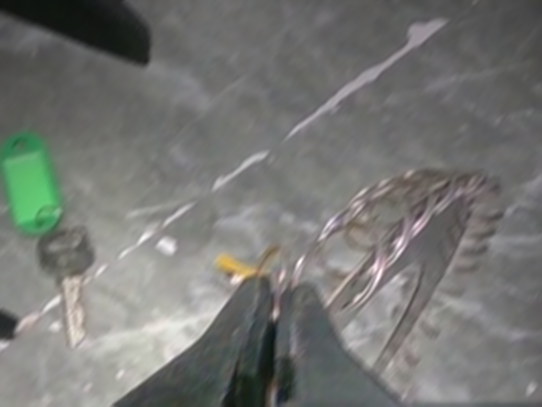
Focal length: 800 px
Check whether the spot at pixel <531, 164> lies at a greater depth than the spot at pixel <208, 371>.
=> Yep.
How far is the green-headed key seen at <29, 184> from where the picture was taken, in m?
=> 0.370 m.
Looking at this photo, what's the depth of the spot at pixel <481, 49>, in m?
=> 0.395 m.
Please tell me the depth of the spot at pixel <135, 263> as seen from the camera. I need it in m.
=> 0.367 m.
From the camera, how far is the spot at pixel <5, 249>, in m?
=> 0.367 m.
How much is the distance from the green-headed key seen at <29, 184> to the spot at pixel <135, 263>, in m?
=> 0.061 m.
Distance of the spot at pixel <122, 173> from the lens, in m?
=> 0.376 m.
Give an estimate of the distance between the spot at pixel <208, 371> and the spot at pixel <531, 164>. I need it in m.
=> 0.317 m.
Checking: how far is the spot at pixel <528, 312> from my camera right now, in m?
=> 0.366 m.
